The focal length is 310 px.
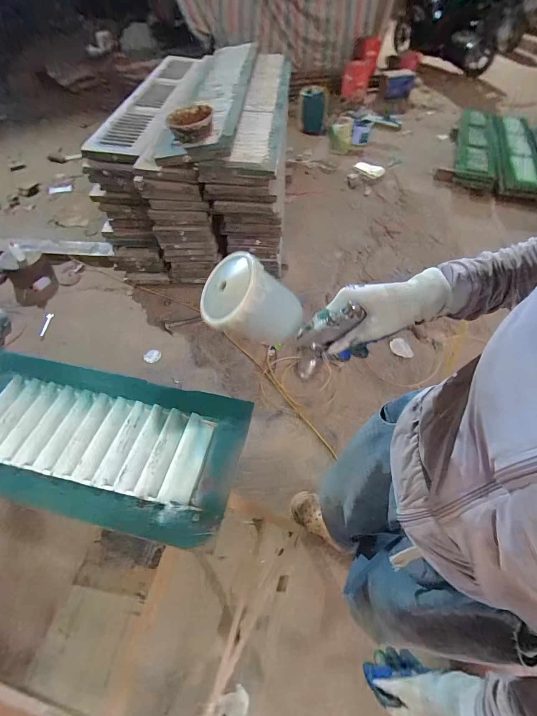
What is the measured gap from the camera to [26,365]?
0.72 m

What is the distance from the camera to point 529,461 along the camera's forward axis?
0.640 feet

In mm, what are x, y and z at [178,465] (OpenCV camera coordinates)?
(-170, 203, 594)

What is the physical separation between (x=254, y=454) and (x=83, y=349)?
43.93 inches

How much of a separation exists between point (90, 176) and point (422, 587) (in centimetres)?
200.4

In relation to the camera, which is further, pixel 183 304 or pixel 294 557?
pixel 183 304

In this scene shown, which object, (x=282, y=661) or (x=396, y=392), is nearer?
(x=282, y=661)

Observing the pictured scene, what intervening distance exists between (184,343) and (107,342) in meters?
0.46

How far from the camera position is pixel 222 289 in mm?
345

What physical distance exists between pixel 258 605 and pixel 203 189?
5.320 feet

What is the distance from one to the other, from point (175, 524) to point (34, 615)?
0.94 m

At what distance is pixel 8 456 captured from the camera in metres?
0.59

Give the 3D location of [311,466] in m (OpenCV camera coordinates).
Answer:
(0.182, 0.457, 1.322)

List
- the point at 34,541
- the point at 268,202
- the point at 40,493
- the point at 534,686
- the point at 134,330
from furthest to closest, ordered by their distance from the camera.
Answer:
the point at 134,330, the point at 268,202, the point at 34,541, the point at 40,493, the point at 534,686

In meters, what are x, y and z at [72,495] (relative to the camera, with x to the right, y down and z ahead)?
(-0.348, 0.244, 0.557)

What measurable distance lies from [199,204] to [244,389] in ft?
3.01

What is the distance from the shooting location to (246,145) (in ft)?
4.62

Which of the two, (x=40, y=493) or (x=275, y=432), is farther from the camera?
(x=275, y=432)

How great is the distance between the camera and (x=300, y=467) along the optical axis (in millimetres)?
1316

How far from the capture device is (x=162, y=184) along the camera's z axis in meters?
1.41

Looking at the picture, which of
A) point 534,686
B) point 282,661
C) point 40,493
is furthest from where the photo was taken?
point 282,661

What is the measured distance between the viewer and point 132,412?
0.65 m

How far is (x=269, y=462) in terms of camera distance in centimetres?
131.5
